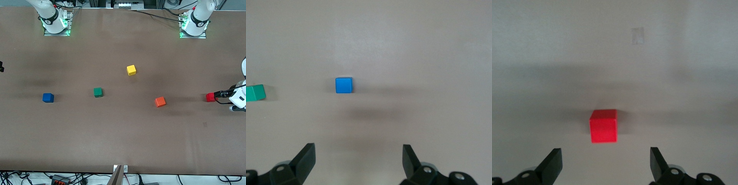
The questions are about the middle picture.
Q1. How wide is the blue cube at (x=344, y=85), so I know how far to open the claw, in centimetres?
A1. 5.5 cm.

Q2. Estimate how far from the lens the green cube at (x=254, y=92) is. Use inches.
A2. 19.4 in.

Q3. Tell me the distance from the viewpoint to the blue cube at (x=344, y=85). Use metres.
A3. 0.486 m.

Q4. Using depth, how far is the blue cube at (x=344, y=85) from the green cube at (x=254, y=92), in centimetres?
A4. 30.3 cm.

